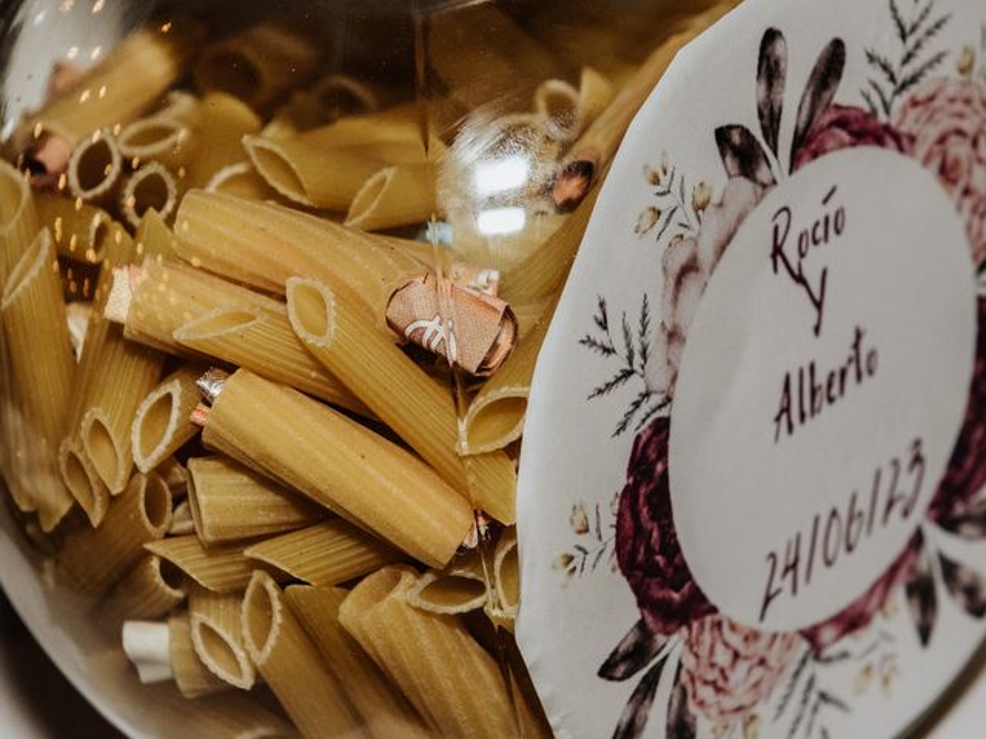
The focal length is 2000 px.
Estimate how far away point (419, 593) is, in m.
0.33
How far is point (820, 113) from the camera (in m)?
0.38
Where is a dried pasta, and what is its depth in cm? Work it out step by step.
Position in the image: (338, 465)
Edges: (217, 397), (464, 536)
Apparent span = sqrt((464 - 217)**2 + (536 - 397)**2) = 283 px
True span ~ 4.5 cm
Depth = focal length * true span / apparent span = 2000 * 4.5 / 283 = 31.8 cm
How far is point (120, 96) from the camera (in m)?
0.33
